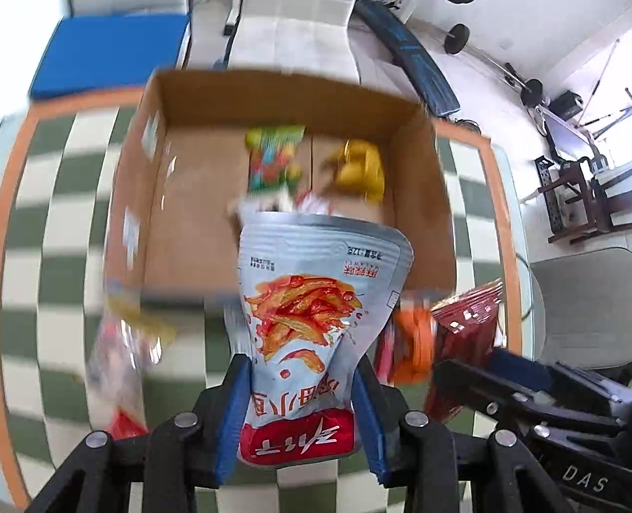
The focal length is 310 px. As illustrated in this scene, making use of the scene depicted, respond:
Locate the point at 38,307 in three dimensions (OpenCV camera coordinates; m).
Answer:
(-0.341, 0.054, 0.259)

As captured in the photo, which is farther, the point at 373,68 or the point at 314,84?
the point at 373,68

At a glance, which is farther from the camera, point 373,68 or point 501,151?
point 373,68

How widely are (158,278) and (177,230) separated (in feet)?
0.190

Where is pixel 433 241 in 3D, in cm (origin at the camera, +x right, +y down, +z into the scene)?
(13.0, -1.8, 32.4)

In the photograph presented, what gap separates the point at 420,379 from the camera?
1.155 feet

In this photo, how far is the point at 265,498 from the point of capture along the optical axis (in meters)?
0.281

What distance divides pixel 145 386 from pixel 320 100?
0.389m

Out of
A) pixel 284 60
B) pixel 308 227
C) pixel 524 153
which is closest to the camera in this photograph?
pixel 308 227

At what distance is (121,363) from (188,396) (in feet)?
0.280

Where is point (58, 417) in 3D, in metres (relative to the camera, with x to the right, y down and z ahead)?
(-0.314, 0.190, 0.235)

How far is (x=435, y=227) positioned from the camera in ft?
1.054

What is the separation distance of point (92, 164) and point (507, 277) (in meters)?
0.653

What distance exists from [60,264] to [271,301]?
34.7 cm

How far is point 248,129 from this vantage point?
370mm

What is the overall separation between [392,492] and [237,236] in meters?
0.398

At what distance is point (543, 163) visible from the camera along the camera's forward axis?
1.676 m

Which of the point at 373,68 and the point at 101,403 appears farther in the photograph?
the point at 373,68

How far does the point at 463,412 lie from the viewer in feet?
1.237

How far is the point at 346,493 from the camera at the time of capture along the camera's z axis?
30.7 centimetres

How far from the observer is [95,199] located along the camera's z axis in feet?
1.009

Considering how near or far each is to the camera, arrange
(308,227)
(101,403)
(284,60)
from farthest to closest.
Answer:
(284,60) > (101,403) > (308,227)

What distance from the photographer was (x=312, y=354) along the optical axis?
101 mm
